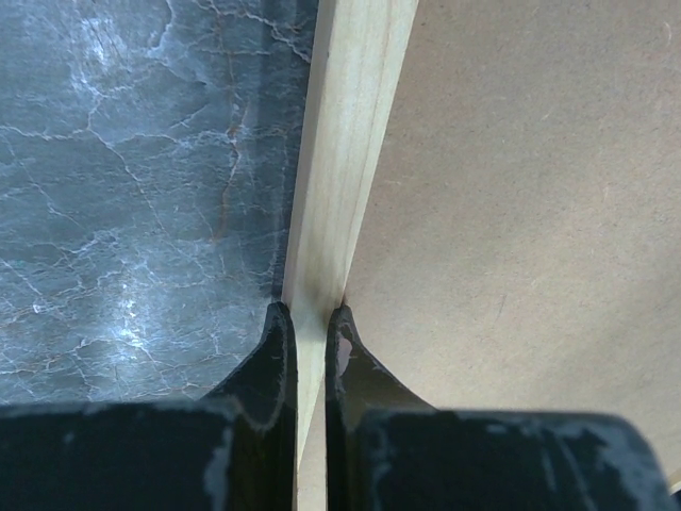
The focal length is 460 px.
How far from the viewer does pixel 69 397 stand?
0.168m

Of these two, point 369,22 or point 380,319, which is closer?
point 369,22

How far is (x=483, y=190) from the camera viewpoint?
134 mm

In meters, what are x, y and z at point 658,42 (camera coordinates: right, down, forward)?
(0.076, -0.051, 0.113)

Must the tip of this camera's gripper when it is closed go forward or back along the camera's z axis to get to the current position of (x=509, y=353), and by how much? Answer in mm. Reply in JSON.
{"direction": "forward", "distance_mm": 50}

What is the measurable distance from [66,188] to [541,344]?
0.185 meters

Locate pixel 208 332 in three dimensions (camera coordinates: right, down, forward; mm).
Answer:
(-46, 27, 157)

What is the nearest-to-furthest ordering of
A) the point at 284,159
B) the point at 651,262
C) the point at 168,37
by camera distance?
the point at 168,37, the point at 284,159, the point at 651,262

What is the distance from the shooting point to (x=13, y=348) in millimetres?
145

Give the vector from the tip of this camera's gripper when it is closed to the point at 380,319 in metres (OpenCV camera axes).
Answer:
(0.023, 0.004, 0.017)

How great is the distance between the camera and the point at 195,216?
0.123 metres

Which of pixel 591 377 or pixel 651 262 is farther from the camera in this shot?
pixel 591 377

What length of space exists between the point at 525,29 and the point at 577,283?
103 millimetres

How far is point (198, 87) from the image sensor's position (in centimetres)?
10.0

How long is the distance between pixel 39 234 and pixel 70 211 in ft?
0.040

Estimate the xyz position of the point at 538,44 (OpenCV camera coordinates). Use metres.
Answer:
(0.045, -0.048, 0.107)

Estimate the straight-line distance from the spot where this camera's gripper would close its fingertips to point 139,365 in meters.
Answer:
0.069

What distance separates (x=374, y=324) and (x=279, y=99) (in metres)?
0.090

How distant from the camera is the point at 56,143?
101 mm

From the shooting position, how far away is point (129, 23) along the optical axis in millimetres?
88

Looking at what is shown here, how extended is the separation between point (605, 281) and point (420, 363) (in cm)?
7.7

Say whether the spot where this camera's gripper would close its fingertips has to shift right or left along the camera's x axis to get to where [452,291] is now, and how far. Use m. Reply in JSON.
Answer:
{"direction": "right", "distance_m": 0.048}

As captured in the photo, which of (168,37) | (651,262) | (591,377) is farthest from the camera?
(591,377)

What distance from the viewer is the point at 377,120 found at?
110 mm

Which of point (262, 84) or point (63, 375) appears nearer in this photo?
point (262, 84)

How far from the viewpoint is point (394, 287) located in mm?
155

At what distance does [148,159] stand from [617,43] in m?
0.115
